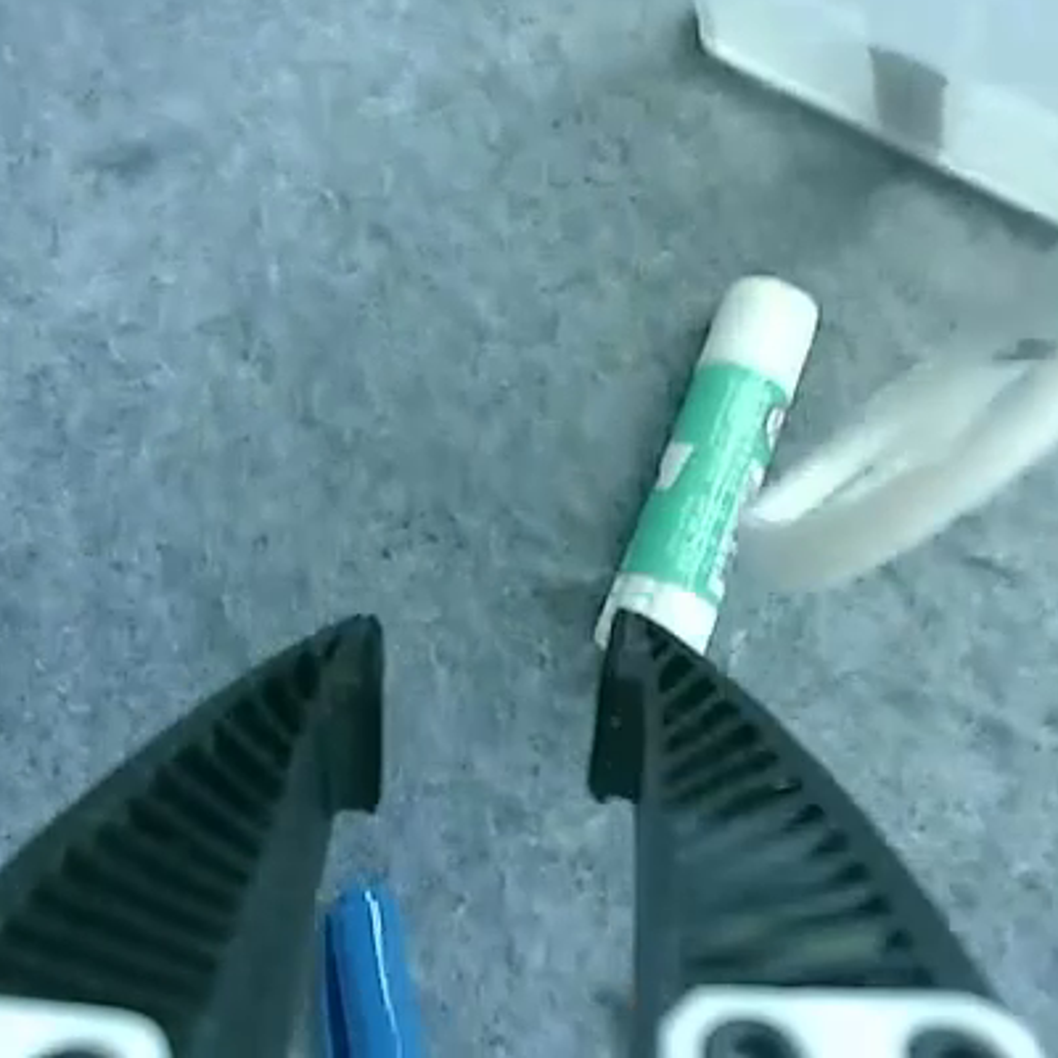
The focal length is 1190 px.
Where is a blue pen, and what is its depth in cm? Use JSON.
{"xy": [366, 982], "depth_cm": 19.3}
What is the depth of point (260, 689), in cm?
11.4
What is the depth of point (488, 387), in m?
0.249
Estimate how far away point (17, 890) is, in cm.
8.6
